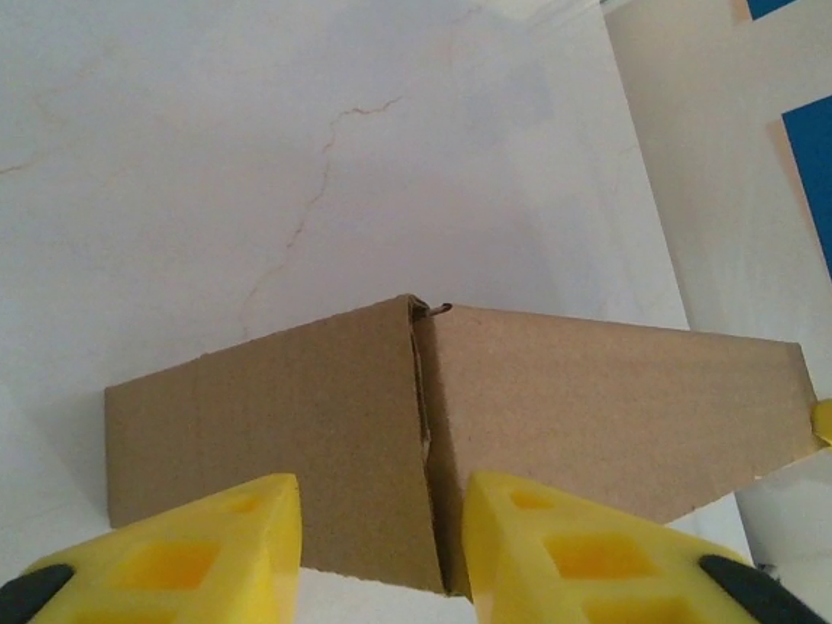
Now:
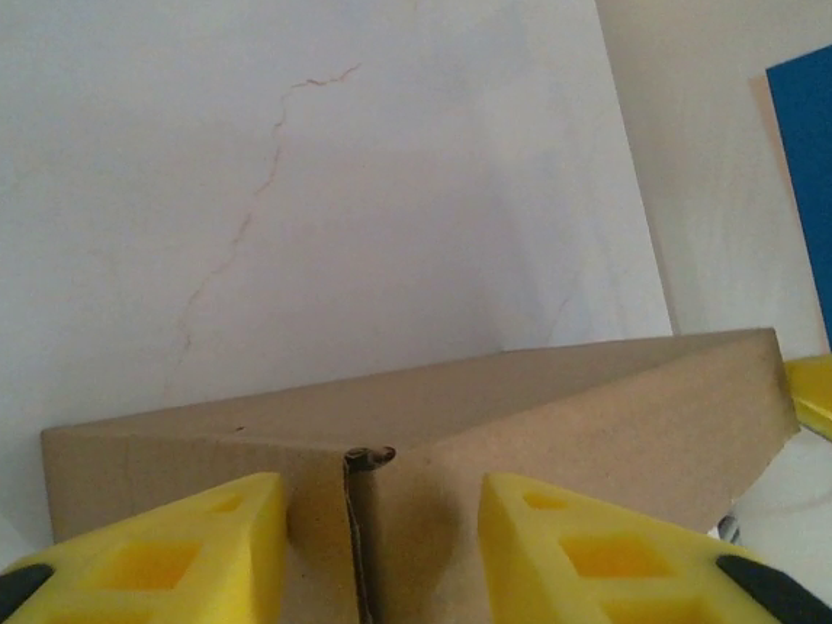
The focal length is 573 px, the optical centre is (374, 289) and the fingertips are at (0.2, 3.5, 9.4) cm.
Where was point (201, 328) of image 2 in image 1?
[257, 322]
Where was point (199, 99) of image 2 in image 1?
[260, 119]
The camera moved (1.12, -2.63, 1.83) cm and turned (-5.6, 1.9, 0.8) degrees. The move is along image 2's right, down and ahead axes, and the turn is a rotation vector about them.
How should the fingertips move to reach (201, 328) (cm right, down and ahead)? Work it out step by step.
Match in image 1: (257, 322)
Lens distortion: small
With the camera's turn undone = (257, 322) rotated by (5.6, -1.9, -0.8) degrees = (237, 268)
Parallax in y = 268 - 328 = -60 px
Pixels from centre = 268 - 289 = -21 px
Depth = (focal length * move down - pixels from centre * move ahead) / parallax = (573 * (-2.63) - (-21) * 1.83) / (-60) = (-1506.99 - (-38.43)) / (-60) = -1468.56 / (-60) = 24.5 cm
Right of the camera = (x - centre x) * depth / focal length = (201 - 374) * 24.5 / 573 = -7.4 cm
Down from the camera = (y - centre y) * depth / focal length = (328 - 289) * 24.5 / 573 = 1.7 cm
From the fingertips = (right, down, depth) - fingertips = (-7.4, 1.7, 24.5) - (0.2, 3.5, 9.4) = (-7.6, -1.8, 15.1) cm
Would the fingertips close on that exact spot? no
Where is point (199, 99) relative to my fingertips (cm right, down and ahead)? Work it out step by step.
Match in image 1: (260, 119)
Lens distortion: small
With the camera's turn undone = (260, 119) rotated by (5.6, -1.9, -0.8) degrees = (233, 56)
Parallax in y = 56 - 99 = -43 px
Pixels from centre = 56 - 289 = -233 px
Depth = (focal length * move down - pixels from centre * move ahead) / parallax = (573 * (-2.63) - (-233) * 1.83) / (-43) = (-1506.99 - (-426.39)) / (-43) = -1080.6 / (-43) = 25.1 cm
Right of the camera = (x - centre x) * depth / focal length = (199 - 374) * 25.1 / 573 = -7.7 cm
Down from the camera = (y - centre y) * depth / focal length = (99 - 289) * 25.1 / 573 = -8.3 cm
From the fingertips = (right, down, depth) - fingertips = (-7.7, -8.3, 25.1) - (0.2, 3.5, 9.4) = (-7.9, -11.8, 15.7) cm
Would the fingertips close on that exact spot? no
